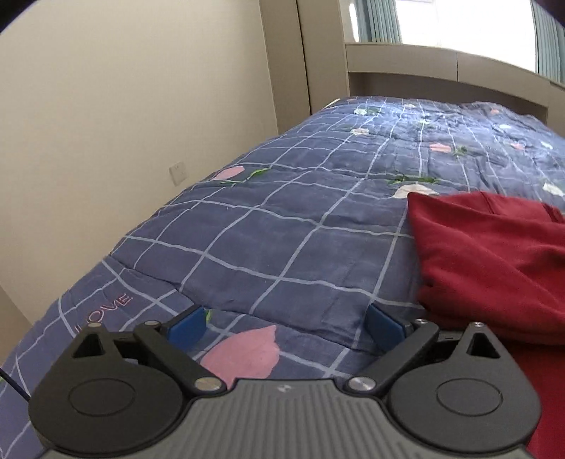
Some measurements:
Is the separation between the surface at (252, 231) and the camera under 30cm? Yes.
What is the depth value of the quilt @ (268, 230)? 22.7cm.
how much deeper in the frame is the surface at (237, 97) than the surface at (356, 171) 104.8cm.
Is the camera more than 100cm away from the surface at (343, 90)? Yes.
